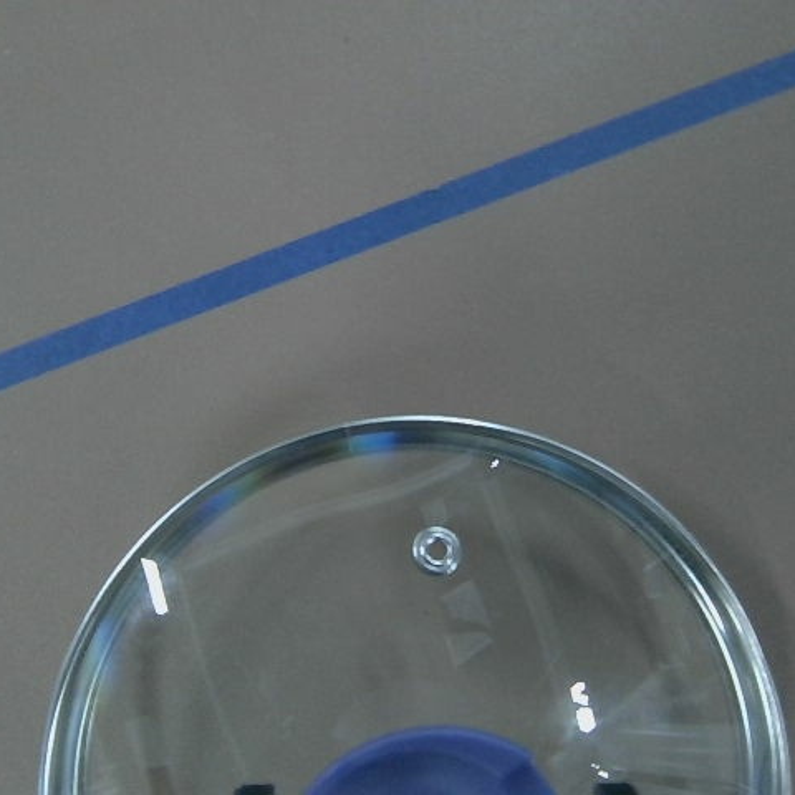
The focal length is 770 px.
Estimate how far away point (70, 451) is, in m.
0.215
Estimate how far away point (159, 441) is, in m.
0.215
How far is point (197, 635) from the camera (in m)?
0.207
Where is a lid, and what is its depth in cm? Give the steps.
Position in the image: (419, 605)
Edge pixels: (93, 606), (739, 606)
Size in pixels = 739 − 93 = 646 px
True size ≈ 16.8 cm
Distance from the camera = focal length × true size / size in pixels = 770 × 16.8 / 646 = 20.0 cm
